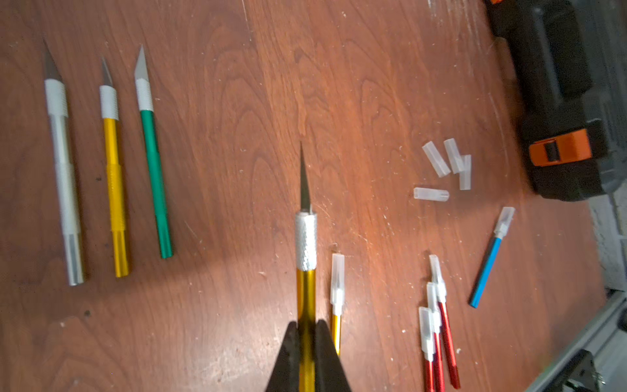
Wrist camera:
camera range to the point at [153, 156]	150 mm
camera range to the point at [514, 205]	322 mm
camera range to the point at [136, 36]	157 mm
